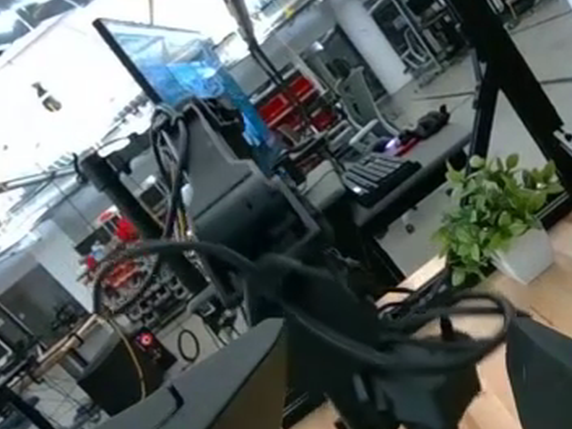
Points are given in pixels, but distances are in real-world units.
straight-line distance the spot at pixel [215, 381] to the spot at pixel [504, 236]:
56 cm
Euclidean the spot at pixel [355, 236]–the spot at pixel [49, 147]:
419 cm
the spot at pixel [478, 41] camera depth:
66 cm
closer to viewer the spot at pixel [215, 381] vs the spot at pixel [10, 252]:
the spot at pixel [215, 381]
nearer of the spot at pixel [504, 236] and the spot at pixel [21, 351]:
the spot at pixel [504, 236]
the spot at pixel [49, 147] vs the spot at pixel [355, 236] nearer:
the spot at pixel [355, 236]
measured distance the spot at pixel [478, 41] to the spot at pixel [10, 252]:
510 cm
